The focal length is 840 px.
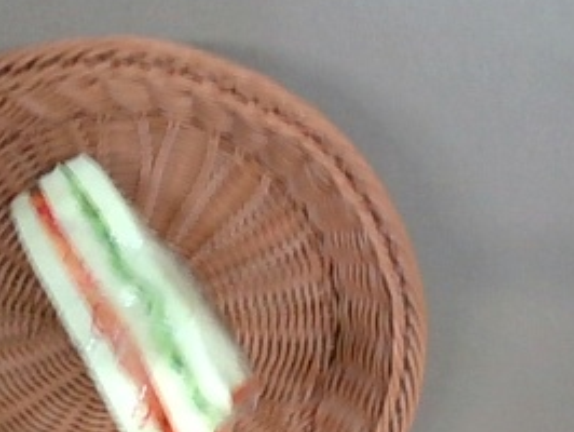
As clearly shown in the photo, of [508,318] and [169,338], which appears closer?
[169,338]

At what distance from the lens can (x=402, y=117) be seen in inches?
16.68

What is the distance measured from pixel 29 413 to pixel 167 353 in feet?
0.47

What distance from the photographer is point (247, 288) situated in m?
0.42

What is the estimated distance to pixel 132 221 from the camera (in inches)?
14.41

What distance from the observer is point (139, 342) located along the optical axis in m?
0.34

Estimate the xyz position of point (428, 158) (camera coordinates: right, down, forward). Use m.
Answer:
(0.070, -0.028, 0.430)

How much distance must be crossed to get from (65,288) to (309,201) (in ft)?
0.41

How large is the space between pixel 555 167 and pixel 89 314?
24.5 centimetres

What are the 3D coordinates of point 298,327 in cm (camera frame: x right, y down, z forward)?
(0.5, 5.8, 43.3)

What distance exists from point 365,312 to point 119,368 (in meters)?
0.13

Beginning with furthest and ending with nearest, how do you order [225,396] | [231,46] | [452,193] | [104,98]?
[452,193] > [231,46] > [104,98] > [225,396]

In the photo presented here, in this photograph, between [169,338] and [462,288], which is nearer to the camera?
[169,338]

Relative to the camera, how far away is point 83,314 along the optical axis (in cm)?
34.8

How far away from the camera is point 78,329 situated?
1.132ft

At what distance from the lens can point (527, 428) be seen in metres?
0.48

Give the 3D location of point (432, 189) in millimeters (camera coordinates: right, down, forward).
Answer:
(73, -13, 435)

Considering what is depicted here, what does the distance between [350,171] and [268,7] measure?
9.4 cm

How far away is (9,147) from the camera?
39.9cm

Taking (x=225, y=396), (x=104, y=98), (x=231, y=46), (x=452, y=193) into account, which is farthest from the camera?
(x=452, y=193)

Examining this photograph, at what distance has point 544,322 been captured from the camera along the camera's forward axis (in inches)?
18.13

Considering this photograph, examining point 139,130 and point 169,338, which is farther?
point 139,130

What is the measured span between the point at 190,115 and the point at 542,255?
0.654 ft
